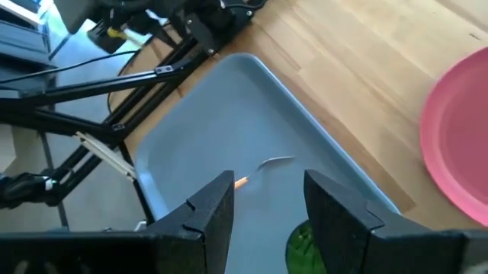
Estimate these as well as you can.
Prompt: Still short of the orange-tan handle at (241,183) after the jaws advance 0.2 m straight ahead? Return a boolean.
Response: True

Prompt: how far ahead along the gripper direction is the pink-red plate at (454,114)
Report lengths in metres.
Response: 0.224 m

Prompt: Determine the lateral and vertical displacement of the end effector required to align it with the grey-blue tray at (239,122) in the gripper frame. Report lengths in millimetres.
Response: Left: 28 mm, then down: 85 mm

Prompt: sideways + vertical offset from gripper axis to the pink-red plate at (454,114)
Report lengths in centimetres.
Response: Right: 26.7 cm, then down: 3.1 cm

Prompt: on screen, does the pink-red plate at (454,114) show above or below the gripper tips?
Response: Above

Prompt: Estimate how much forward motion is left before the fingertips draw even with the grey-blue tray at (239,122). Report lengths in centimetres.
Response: 35.9 cm

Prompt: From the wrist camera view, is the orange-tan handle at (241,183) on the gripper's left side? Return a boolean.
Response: True

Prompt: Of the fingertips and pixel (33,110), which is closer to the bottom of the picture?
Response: The fingertips

